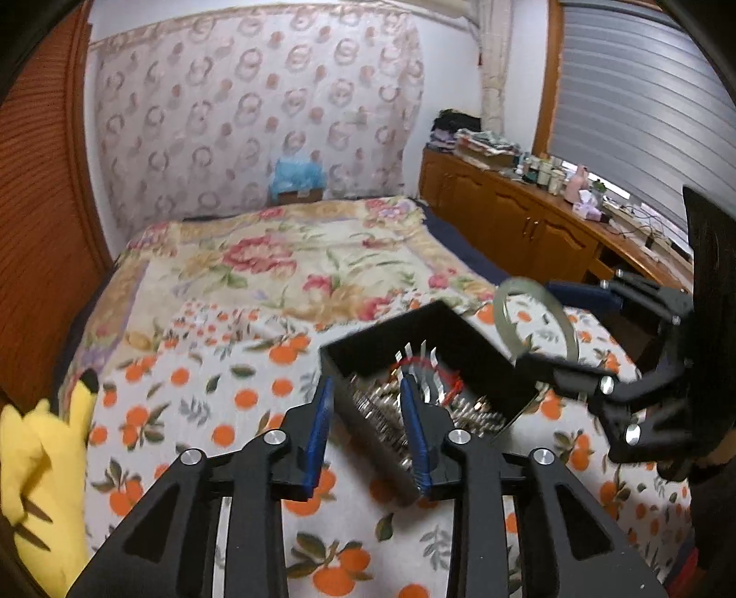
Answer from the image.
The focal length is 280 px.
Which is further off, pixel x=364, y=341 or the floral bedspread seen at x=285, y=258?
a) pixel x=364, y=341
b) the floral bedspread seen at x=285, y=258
b
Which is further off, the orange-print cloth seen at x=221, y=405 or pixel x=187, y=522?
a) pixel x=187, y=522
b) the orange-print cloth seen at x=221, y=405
b
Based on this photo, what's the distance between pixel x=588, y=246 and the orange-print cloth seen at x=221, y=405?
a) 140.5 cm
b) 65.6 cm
a
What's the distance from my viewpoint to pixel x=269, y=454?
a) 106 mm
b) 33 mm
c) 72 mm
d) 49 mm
c
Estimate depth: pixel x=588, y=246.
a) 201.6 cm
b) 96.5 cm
b
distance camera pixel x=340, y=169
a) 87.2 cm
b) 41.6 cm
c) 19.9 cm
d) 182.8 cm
d
